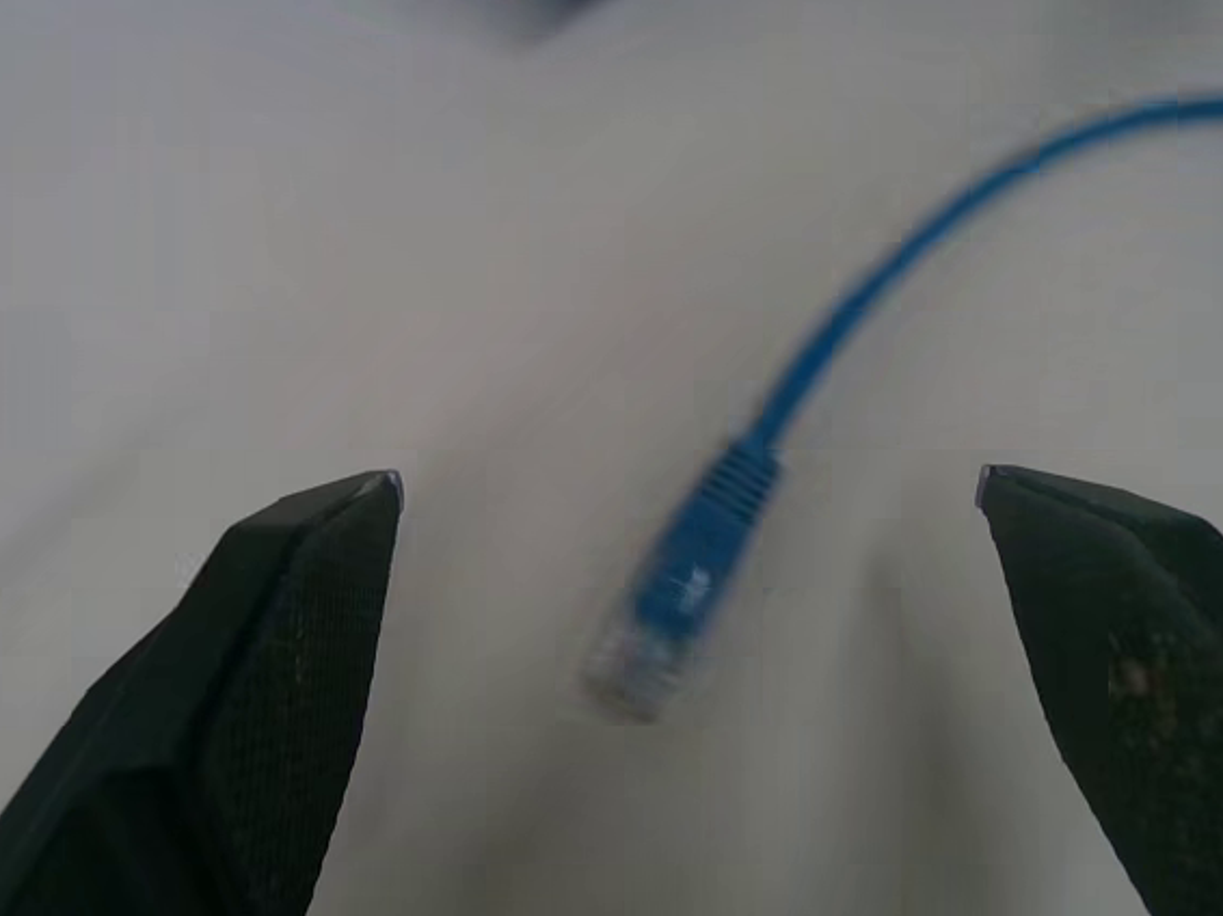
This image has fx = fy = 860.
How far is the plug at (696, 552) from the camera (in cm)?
13.1
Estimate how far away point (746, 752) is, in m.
0.117
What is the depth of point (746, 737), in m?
0.118
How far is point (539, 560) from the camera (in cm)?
12.6
